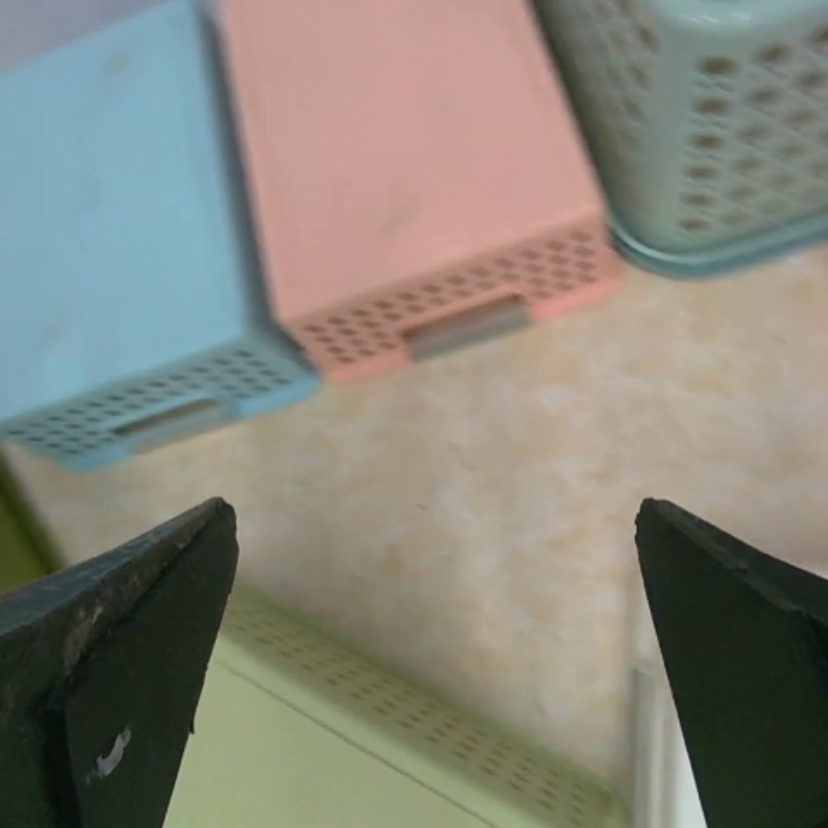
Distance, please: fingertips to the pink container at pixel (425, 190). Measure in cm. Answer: 27.3
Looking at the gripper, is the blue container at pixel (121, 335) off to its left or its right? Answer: left
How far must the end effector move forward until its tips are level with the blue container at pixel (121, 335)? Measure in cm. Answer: 21.5
